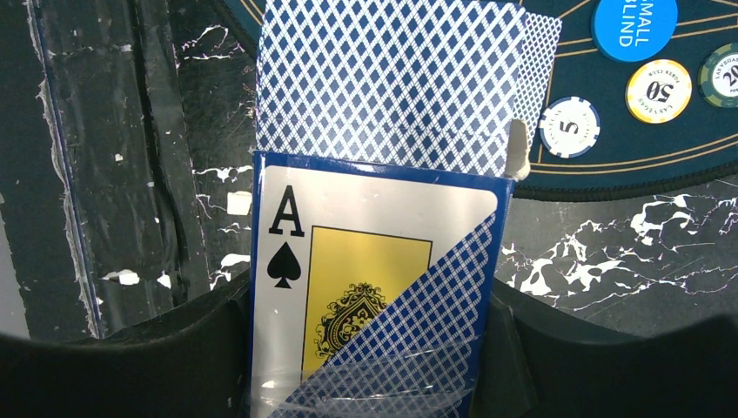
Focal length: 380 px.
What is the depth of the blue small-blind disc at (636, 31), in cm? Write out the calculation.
Physical size ≈ 5.0 cm
Edge pixels: (593, 31), (674, 31)
Size in the image = 674 - 593 = 81 px
Distance = focal length · physical size / size in the image = 380 · 5.0 / 81 = 23.5 cm
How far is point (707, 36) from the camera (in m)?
0.239
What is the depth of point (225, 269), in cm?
28.1
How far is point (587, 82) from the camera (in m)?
0.246
